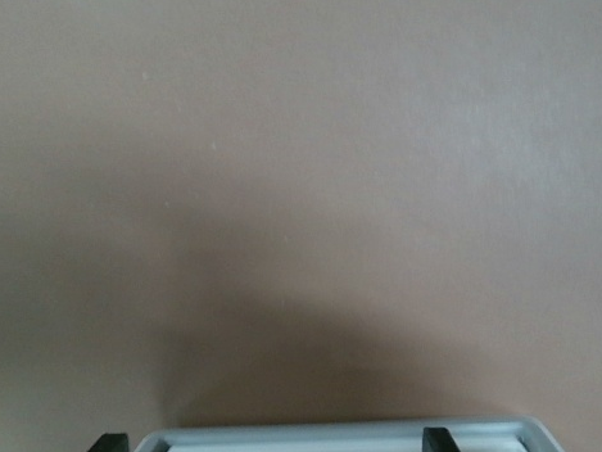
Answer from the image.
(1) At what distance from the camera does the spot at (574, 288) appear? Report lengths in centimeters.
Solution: 32.3
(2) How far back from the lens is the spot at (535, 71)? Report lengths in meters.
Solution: 0.306
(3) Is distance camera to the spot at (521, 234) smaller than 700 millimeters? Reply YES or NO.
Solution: YES
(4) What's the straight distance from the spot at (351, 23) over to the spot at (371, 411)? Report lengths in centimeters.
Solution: 26.4
